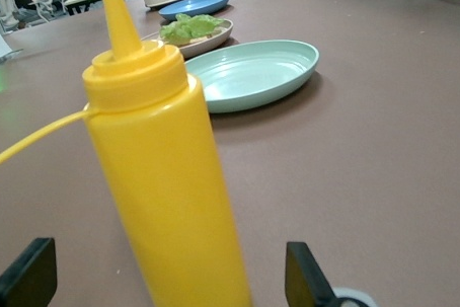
1. Measure how far the yellow bottle at (x=149, y=126) is from the gripper's fingertips.
It's 6.3 cm.
2. Along the hand's own axes, what displacement gets it to the mint green plate at (x=248, y=75)?
You'd move 7.7 cm right, 6.0 cm up and 35.5 cm forward.
